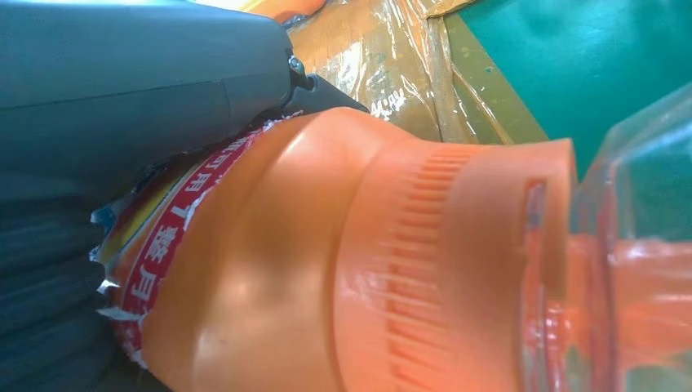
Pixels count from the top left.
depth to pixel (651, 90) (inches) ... 6
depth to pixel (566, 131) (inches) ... 6
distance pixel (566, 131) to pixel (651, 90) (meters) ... 0.03
